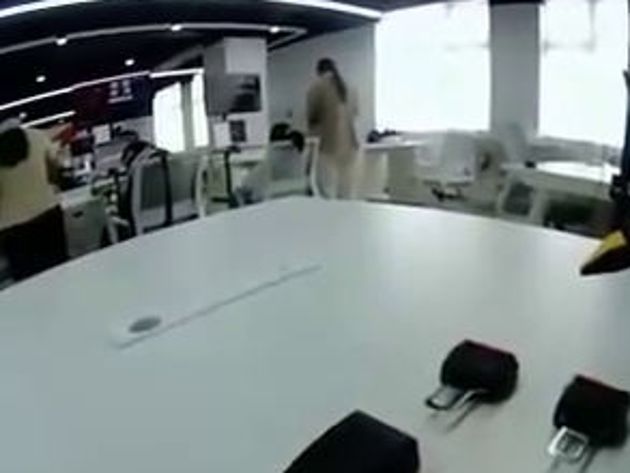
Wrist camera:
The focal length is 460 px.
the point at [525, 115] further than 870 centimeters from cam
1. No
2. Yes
1.
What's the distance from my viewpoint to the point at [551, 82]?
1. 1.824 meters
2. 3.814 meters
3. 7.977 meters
2.
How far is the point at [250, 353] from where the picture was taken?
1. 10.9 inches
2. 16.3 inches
2.
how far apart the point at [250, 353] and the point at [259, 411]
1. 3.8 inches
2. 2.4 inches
1.
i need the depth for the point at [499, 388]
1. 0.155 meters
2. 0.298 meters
2.
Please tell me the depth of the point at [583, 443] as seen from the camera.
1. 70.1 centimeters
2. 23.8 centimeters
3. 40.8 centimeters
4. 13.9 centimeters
2.
